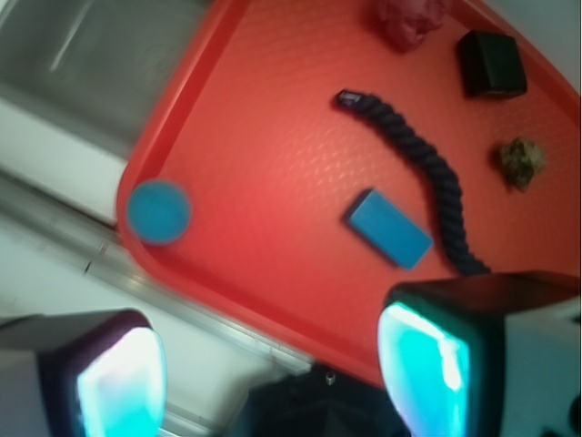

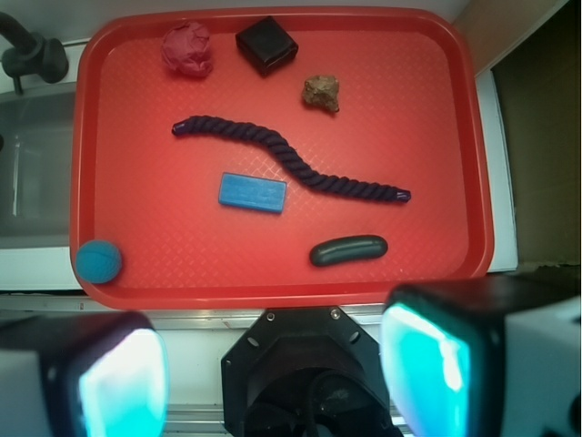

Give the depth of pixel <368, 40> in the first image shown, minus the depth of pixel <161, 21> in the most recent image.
-7.7 cm

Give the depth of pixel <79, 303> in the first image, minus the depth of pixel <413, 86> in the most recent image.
-9.1 cm

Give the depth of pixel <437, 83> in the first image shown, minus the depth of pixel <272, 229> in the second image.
-6.7 cm

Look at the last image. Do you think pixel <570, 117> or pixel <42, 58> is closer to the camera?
pixel <570, 117>

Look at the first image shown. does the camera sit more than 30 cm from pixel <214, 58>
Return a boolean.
false

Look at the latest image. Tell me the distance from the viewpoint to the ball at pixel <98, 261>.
26.5 cm

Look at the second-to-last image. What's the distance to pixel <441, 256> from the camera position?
23.4 cm

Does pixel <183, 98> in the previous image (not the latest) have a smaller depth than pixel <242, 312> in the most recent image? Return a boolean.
true

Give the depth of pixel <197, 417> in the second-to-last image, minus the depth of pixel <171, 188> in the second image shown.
-6.8 cm

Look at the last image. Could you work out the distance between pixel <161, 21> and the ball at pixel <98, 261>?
25.3 cm

